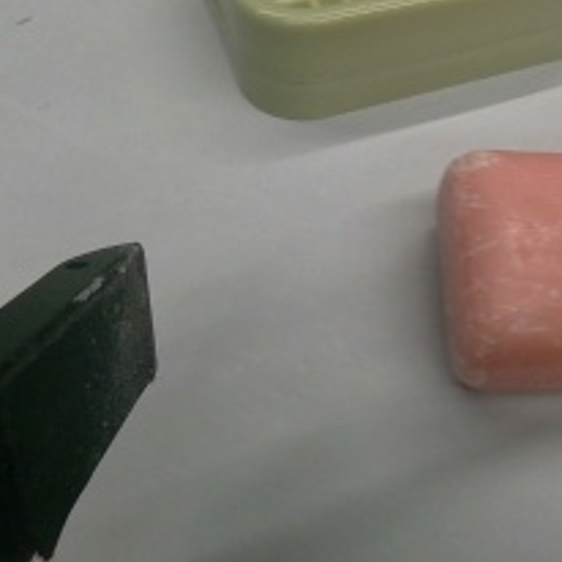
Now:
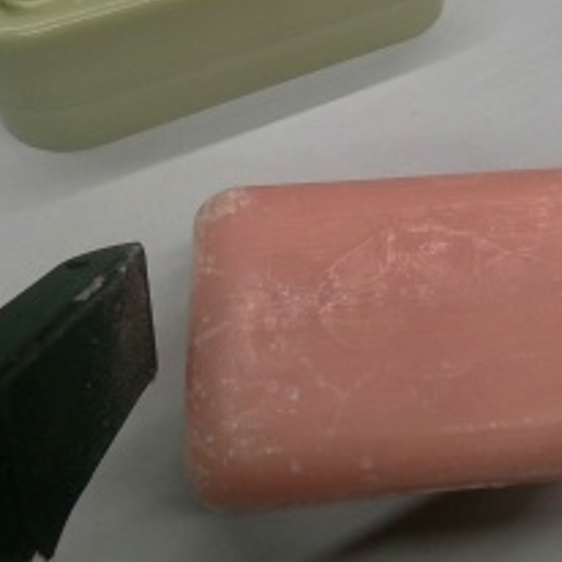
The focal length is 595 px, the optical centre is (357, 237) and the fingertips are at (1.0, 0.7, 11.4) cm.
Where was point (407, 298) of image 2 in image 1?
out of view
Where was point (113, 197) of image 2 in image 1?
[343, 158]
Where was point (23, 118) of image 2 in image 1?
[272, 89]
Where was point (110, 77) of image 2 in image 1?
[352, 63]
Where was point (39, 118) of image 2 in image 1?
[288, 91]
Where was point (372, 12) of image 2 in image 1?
[543, 34]
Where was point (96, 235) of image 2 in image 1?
[334, 186]
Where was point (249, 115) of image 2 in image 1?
[442, 106]
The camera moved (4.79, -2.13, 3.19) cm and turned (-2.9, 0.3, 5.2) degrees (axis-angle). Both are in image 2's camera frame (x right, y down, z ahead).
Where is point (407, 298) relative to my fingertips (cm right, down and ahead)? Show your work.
In image 1: out of view, so can't triangulate
Depth ≈ 9.4 cm
Right of the camera = (x - centre x) × depth / focal length = (407 - 357) × 9.4 / 595 = 0.8 cm
Down from the camera = (y - centre y) × depth / focal length = (298 - 237) × 9.4 / 595 = 1.0 cm
From the fingertips = (right, down, depth) - fingertips = (0.8, 1.0, 9.4) - (1.0, 0.7, 11.4) = (-0.2, 0.3, -2.0) cm
If I closed now, would that point be between the fingertips? yes
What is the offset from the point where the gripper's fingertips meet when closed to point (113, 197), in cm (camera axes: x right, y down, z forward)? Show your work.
In image 1: (343, 158)
Lens distortion: small
Without the rotation = (343, 158) rotated by (2.9, -0.3, -5.2) degrees = (331, 129)
Shift in x = 331 - 113 = 218 px
Pixels from centre = 331 - 357 = -26 px
Depth = (focal length × move right - pixels from centre × move ahead) / shift = (595 × 4.79 - (-26) × 3.19) / 218 = (2850.05 - (-82.94)) / 218 = 2932.99 / 218 = 13.5 cm
Right of the camera = (x - centre x) × depth / focal length = (113 - 357) × 13.5 / 595 = -5.5 cm
Down from the camera = (y - centre y) × depth / focal length = (197 - 237) × 13.5 / 595 = -0.9 cm
From the fingertips = (right, down, depth) - fingertips = (-5.5, -0.9, 13.5) - (1.0, 0.7, 11.4) = (-6.5, -1.6, 2.1) cm
If I closed now, would that point be between the fingertips? no
